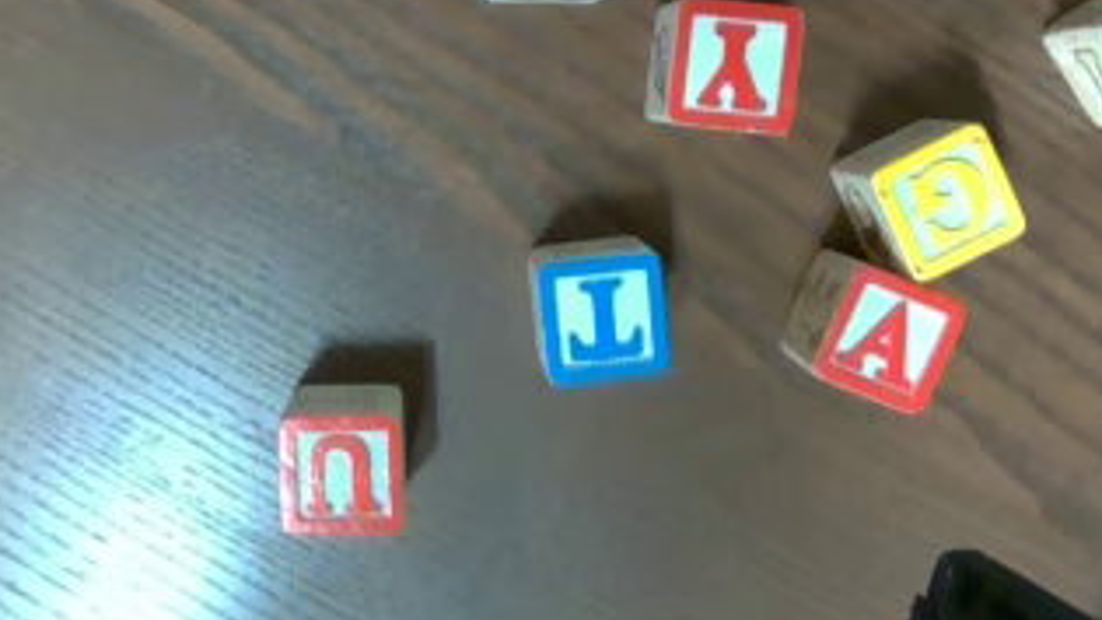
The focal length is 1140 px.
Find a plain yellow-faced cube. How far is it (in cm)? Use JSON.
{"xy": [928, 197], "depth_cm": 27.3}
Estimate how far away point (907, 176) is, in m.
0.273
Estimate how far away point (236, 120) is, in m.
0.302
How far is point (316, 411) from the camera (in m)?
0.285
